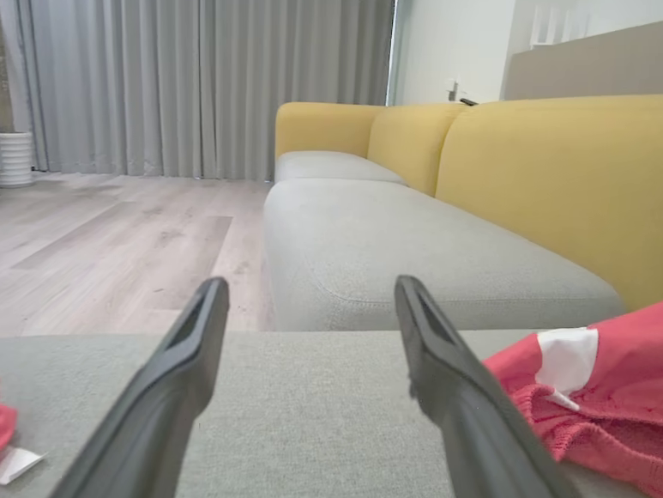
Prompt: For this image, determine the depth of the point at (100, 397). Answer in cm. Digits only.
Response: 30.8

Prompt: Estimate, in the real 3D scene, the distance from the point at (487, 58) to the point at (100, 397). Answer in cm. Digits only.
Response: 214.0

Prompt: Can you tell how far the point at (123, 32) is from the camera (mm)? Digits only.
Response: 3211

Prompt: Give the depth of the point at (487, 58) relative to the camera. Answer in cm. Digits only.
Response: 198.0

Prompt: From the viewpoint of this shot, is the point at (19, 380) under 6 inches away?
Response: no

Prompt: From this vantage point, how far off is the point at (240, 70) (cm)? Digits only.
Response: 343.2

